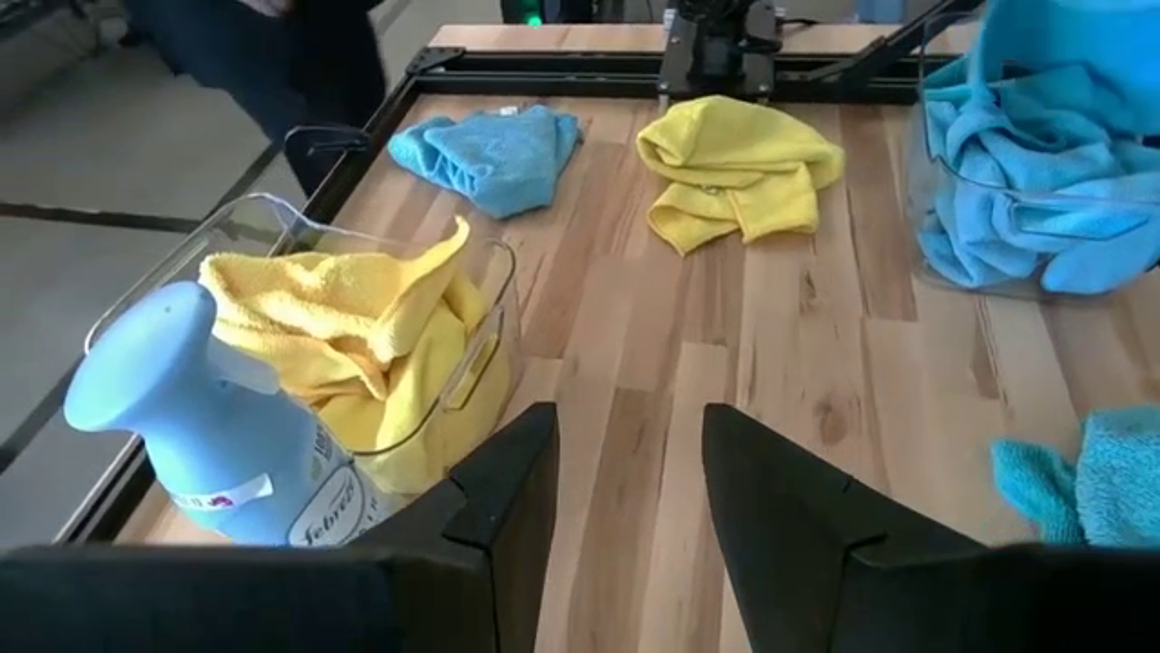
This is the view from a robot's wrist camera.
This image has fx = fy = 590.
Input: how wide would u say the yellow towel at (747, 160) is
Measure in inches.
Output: Best guess: 6.4 in.
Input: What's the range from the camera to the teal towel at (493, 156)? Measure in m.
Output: About 0.576 m.
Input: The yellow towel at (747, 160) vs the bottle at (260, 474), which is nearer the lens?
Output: The closer one is the bottle.
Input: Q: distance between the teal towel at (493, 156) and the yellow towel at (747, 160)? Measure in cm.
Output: About 24.5 cm, straight-line.
